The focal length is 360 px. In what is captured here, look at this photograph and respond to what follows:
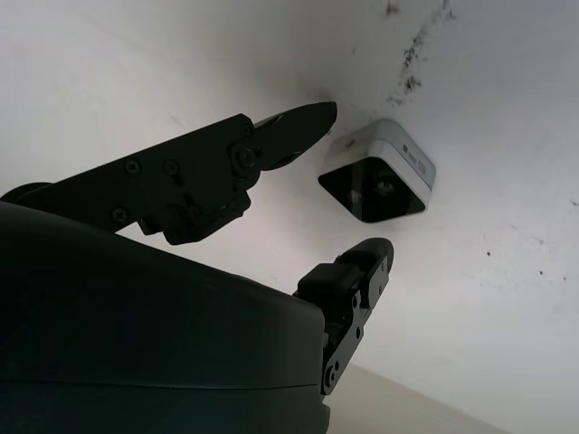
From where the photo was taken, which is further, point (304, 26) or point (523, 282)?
point (523, 282)

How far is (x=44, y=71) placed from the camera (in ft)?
0.770

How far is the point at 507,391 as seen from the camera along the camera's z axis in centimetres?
40.5

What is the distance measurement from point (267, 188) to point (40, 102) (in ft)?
0.634

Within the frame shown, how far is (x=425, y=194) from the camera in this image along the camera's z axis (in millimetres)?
157

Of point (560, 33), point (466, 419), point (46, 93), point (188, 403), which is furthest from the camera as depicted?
point (466, 419)

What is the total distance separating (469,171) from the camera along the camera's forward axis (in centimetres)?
15.9

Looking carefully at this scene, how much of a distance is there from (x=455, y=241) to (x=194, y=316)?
0.182 metres

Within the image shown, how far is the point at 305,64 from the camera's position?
0.485 feet

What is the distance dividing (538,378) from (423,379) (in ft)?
0.633

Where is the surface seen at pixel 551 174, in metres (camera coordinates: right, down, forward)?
(0.104, -0.018, 0.144)

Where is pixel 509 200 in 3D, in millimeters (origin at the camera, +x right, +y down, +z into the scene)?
(99, -8, 164)

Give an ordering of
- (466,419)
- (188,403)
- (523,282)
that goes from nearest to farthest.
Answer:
(188,403)
(523,282)
(466,419)

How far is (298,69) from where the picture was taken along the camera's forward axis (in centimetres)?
15.1

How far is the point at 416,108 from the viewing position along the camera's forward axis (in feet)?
0.472

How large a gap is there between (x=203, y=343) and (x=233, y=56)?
0.445ft

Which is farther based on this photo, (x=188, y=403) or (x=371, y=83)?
(x=371, y=83)

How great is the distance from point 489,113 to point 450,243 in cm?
9.6

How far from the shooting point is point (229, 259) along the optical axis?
1.287ft

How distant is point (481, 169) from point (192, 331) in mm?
143

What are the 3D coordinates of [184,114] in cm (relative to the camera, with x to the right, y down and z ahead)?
(-6.7, -6.1, 21.0)

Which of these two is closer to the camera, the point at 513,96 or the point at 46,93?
the point at 513,96

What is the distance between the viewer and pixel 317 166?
20.1 cm
